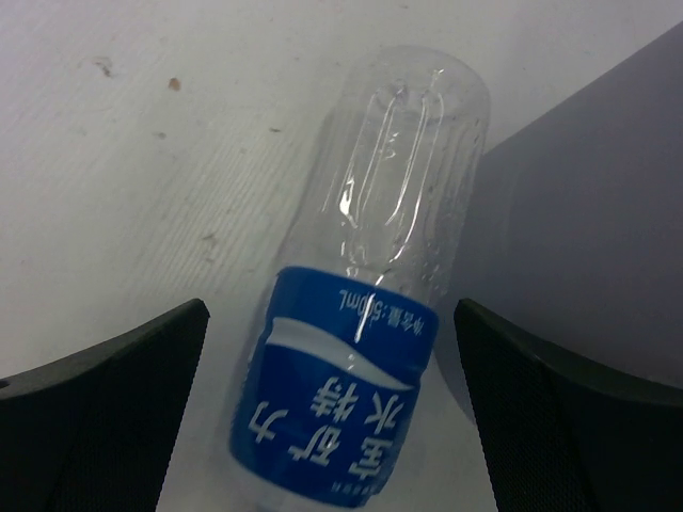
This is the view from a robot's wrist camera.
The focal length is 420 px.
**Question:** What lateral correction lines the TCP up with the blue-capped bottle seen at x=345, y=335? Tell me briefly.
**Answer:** Looks like 0.7 centimeters right.

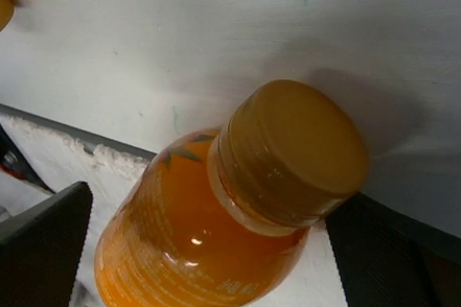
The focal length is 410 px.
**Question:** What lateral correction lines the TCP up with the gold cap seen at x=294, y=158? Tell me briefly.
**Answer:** Looks like 2.2 centimeters right.

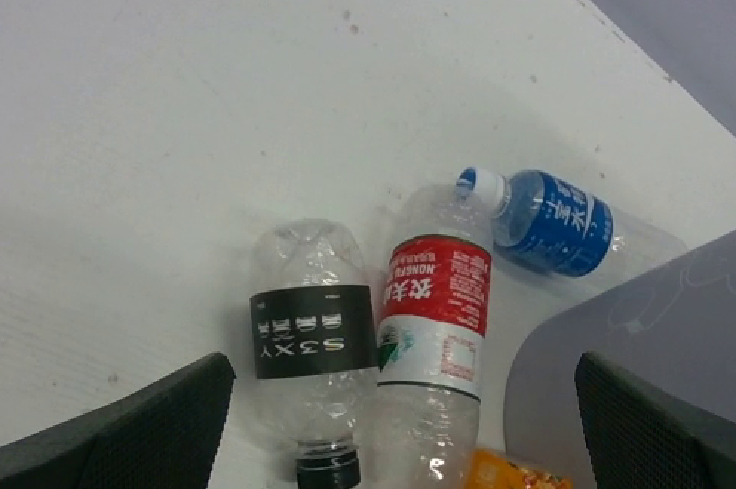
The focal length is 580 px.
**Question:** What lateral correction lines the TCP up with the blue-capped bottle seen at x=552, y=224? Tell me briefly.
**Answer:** Looks like 9.3 centimeters right.

